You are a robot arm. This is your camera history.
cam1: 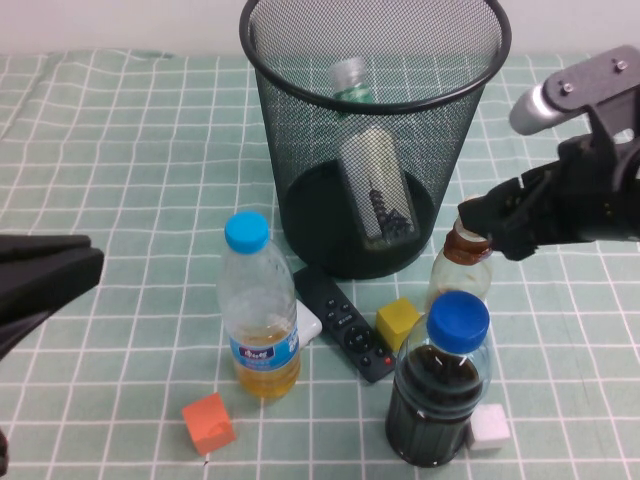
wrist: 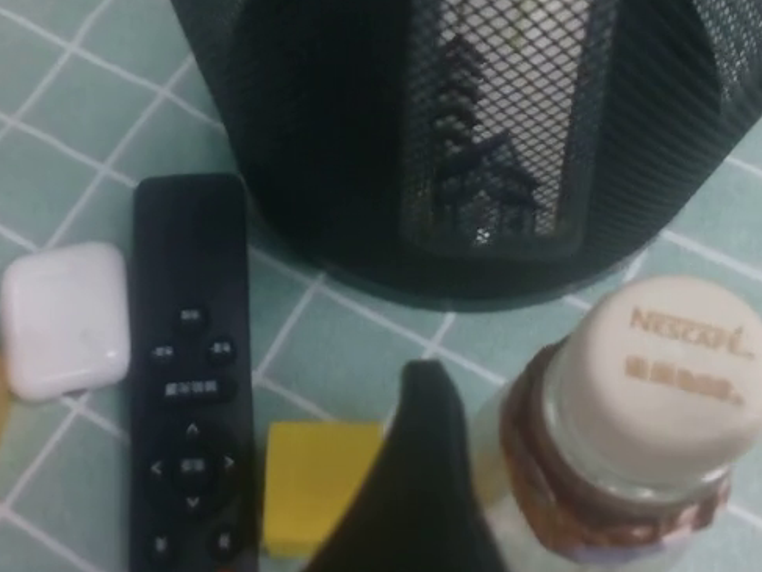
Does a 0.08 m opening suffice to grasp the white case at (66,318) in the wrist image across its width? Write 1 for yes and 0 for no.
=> 1
